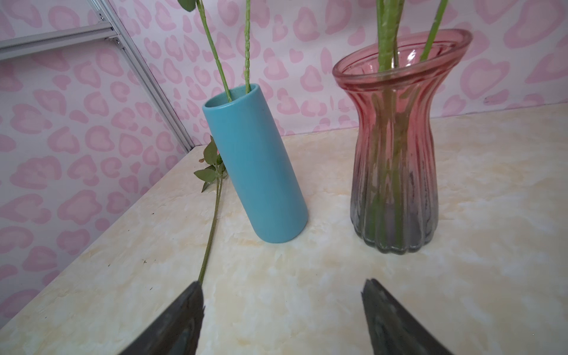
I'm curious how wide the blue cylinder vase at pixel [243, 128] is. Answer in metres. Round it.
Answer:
0.08
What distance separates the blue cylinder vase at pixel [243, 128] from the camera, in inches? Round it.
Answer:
9
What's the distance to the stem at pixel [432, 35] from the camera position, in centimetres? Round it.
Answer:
16
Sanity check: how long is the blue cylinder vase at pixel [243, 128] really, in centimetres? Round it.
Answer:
21
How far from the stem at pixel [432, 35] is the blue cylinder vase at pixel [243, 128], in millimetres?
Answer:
185
